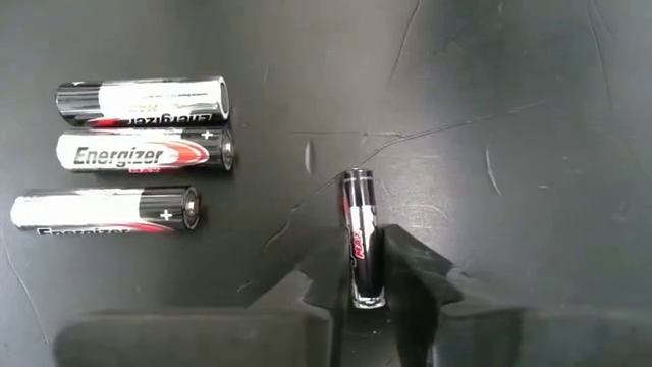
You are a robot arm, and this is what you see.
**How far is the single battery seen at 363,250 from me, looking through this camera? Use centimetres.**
9.8

